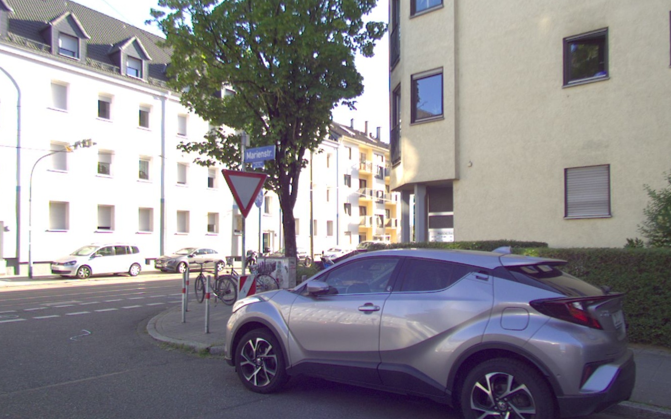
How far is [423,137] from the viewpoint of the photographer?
1244 centimetres

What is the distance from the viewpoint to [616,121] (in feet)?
32.1

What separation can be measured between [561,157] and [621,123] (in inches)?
49.2

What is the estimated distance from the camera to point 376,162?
5410 centimetres

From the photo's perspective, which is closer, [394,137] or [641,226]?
[641,226]

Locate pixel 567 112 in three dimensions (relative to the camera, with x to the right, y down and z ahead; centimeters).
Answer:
(489, -199, 1039)

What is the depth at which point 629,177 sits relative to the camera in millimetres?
9558

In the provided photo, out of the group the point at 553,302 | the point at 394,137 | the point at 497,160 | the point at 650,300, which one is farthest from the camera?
the point at 394,137

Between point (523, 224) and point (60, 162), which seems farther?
point (60, 162)

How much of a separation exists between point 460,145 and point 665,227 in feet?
16.6

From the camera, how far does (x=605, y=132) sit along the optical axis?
990 cm

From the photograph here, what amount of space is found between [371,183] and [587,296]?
1943 inches

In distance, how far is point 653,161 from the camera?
9291mm

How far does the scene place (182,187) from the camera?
32338 millimetres

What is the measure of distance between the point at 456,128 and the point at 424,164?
115 centimetres

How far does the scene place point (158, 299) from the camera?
14572 mm

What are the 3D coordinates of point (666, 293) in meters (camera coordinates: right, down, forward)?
(4.47, 1.11, 6.56)

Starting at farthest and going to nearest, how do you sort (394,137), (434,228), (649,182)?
(434,228) > (394,137) > (649,182)

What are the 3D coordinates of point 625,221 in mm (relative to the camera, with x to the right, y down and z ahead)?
(5669, 219, 9556)

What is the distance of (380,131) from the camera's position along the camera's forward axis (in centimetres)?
6349

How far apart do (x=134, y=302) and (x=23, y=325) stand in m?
3.93

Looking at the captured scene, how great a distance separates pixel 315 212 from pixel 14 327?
34.8 meters

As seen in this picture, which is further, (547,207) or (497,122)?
(497,122)
